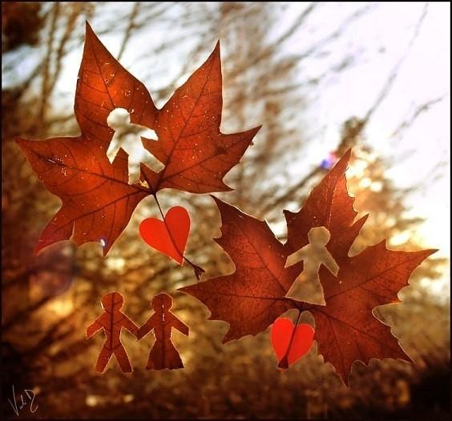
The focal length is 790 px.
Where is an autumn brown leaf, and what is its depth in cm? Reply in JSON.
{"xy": [340, 293], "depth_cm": 48.6}
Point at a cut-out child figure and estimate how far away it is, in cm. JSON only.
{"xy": [112, 332], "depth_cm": 50.2}
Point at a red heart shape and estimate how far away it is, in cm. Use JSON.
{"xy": [167, 232], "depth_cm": 49.7}
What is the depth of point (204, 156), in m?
0.48
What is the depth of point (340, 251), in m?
0.48
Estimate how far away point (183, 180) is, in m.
0.49
